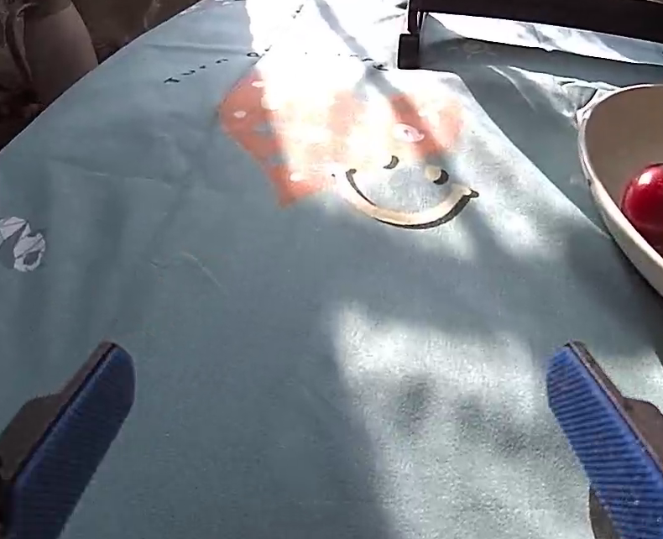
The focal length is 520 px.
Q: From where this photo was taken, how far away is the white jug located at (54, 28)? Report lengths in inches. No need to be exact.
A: 29 in
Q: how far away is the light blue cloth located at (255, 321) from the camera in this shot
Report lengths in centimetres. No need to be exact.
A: 21 cm
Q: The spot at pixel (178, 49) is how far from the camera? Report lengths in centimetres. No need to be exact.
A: 40 cm
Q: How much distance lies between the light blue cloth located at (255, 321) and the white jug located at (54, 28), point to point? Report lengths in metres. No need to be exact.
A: 0.81 m
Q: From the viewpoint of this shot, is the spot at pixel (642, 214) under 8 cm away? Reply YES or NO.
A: NO
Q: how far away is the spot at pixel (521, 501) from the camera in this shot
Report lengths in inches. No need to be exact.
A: 6 in
